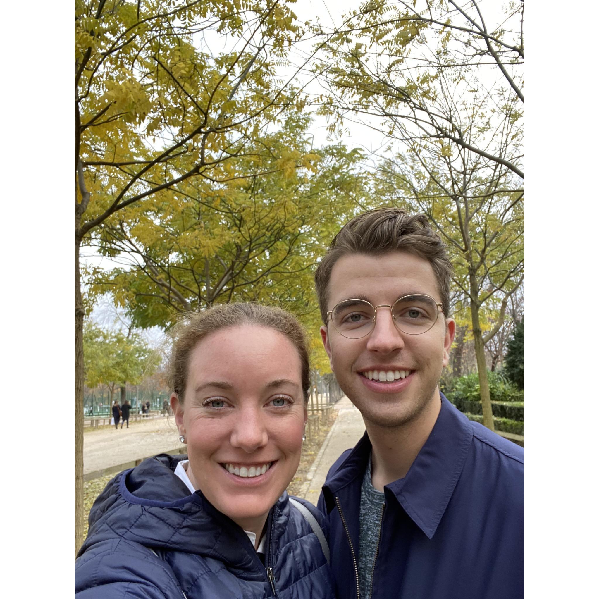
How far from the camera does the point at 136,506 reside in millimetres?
1450

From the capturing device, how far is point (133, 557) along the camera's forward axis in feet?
4.33

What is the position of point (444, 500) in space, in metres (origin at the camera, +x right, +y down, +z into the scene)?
(0.49, 0.68, 1.71)

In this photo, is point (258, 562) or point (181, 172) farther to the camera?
point (181, 172)

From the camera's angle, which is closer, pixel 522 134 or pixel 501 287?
pixel 522 134

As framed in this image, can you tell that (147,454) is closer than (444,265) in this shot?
No

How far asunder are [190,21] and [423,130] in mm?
2953

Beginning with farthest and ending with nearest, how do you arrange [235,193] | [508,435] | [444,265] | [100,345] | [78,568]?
1. [100,345]
2. [508,435]
3. [235,193]
4. [444,265]
5. [78,568]

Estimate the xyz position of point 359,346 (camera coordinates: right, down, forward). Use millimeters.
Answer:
(232, 182, 1955)

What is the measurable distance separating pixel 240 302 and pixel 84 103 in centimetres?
308

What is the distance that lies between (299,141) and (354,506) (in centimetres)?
598

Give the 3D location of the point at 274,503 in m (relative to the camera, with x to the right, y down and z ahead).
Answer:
(-0.08, 0.67, 1.67)

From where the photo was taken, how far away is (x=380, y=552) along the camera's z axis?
177 cm

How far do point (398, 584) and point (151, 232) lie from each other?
19.5ft

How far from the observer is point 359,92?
5586mm

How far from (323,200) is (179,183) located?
118 inches

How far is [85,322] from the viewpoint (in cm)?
1991

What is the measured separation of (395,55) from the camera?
5.05 m

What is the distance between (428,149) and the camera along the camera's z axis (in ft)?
22.3

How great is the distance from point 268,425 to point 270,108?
4.15 metres

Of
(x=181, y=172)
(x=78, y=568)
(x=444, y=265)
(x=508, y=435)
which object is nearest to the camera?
(x=78, y=568)

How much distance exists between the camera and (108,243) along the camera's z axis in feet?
25.6

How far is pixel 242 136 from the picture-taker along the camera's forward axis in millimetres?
5746
